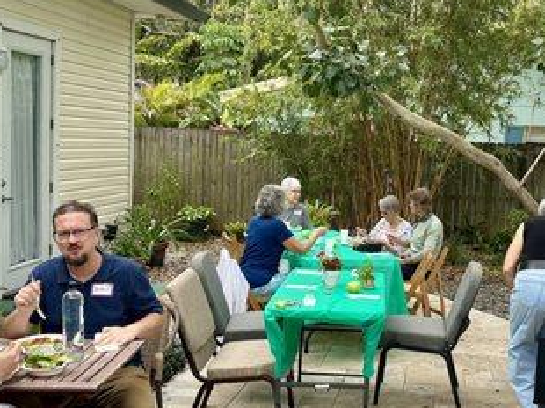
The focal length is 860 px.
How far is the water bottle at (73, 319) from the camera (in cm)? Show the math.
Edge pixels: (73, 287), (74, 360)
Physical span ≈ 30.1 cm
Span in pixels = √((74 − 73)² + (360 − 287)²) = 73 px
Depth = focal length × physical span / span in pixels = 860 × 30.1 / 73 = 354.6 cm
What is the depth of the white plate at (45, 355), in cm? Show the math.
Edge pixels: (21, 359), (72, 359)
Physical span ≈ 18.3 cm
Span in pixels = 72 − 21 = 51 px
Depth = focal length × physical span / span in pixels = 860 × 18.3 / 51 = 308.6 cm
